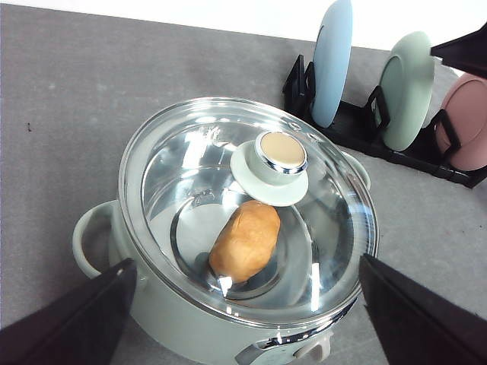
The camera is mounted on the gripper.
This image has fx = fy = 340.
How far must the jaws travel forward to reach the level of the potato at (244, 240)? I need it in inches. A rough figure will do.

7 in

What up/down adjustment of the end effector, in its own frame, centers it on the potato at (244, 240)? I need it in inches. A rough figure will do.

down by 4 in

